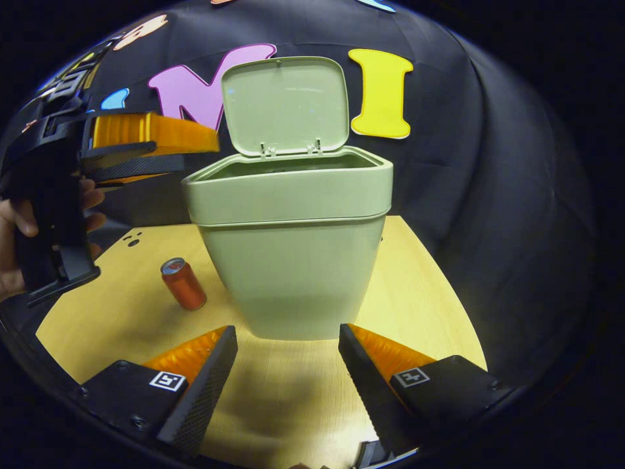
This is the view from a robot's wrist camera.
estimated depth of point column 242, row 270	200 mm
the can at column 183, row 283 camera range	315 mm
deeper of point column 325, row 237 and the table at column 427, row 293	the table at column 427, row 293
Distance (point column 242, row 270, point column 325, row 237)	93 mm
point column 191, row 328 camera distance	305 mm
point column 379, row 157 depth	186 mm
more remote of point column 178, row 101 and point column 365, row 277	point column 178, row 101
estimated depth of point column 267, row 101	258 mm
